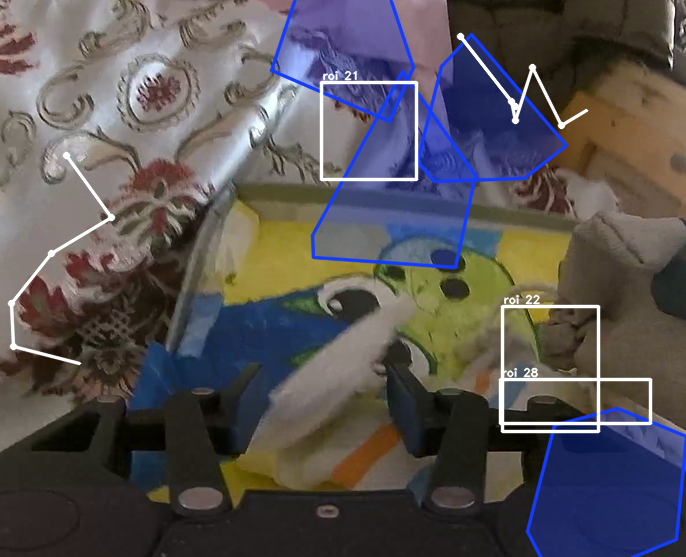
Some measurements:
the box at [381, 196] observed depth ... 0.292 m
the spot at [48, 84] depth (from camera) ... 0.237 m
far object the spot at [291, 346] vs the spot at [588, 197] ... the spot at [588, 197]
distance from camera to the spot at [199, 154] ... 0.257 m
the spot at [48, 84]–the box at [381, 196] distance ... 0.262 m
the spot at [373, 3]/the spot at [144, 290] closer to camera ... the spot at [144, 290]
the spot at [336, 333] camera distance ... 0.242 m
